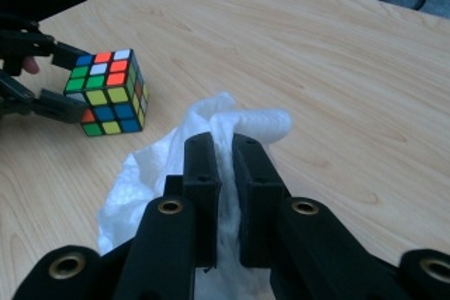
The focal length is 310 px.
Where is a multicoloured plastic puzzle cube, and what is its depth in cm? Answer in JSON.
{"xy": [106, 82], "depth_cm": 25.6}
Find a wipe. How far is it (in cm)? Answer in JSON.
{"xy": [229, 285], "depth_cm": 9.3}
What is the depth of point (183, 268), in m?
0.054
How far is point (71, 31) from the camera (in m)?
0.458
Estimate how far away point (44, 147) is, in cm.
30.1
